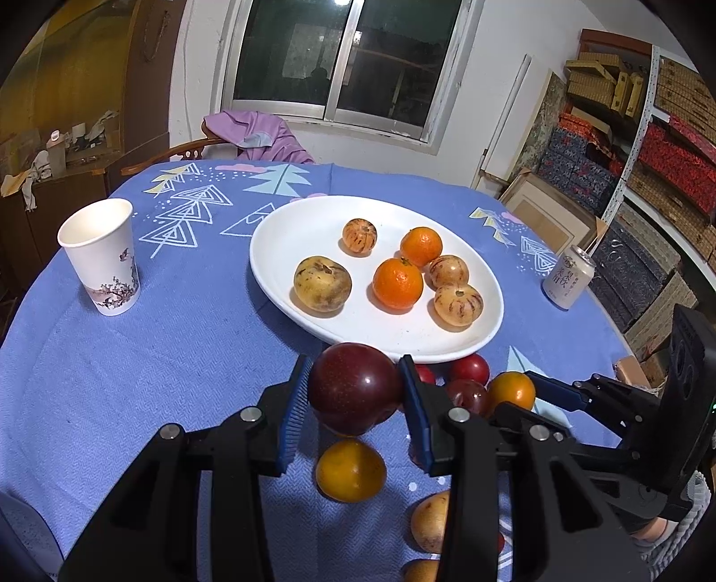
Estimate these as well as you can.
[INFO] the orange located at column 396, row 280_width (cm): 4.4
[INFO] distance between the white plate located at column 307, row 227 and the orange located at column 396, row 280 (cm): 13.7
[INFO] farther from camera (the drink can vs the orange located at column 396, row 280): drink can
